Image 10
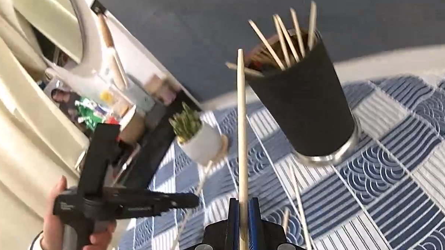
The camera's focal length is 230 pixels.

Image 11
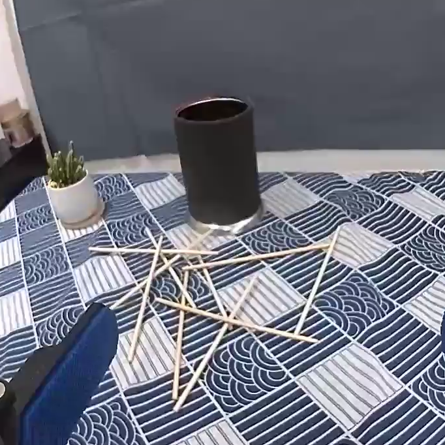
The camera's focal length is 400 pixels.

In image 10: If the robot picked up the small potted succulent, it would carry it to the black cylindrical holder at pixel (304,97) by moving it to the right in the frame.
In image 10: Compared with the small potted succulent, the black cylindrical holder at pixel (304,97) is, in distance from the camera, closer.
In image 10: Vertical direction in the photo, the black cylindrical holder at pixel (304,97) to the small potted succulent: down.
